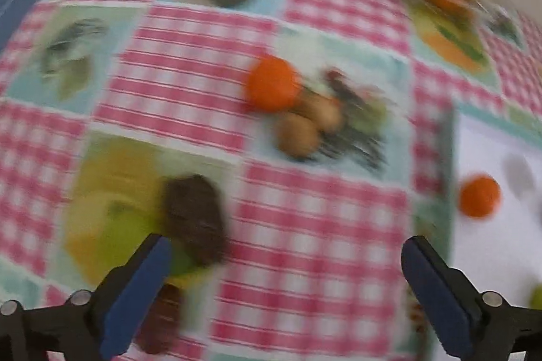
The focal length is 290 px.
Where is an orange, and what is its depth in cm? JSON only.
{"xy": [272, 82], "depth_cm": 18.4}
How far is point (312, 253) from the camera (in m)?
0.178
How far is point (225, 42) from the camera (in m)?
0.222
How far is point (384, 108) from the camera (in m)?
0.224
